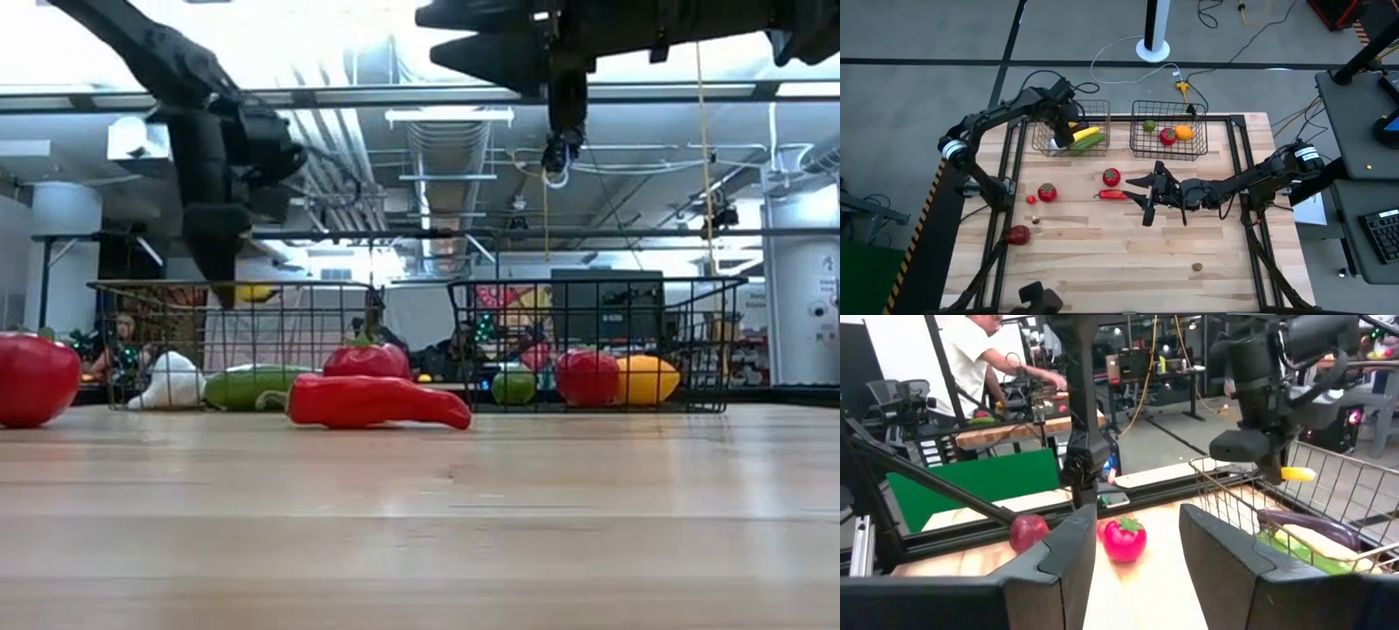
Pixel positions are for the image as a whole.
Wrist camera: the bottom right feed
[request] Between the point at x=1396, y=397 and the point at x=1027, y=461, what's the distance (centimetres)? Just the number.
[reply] 301.4
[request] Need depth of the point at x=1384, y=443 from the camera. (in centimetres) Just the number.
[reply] 245.8
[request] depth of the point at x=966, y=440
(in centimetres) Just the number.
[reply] 143.5
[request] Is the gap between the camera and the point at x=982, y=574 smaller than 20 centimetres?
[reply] No.
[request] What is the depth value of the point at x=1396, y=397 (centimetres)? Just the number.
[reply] 238.2
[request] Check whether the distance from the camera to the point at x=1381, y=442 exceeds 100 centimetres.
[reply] Yes.
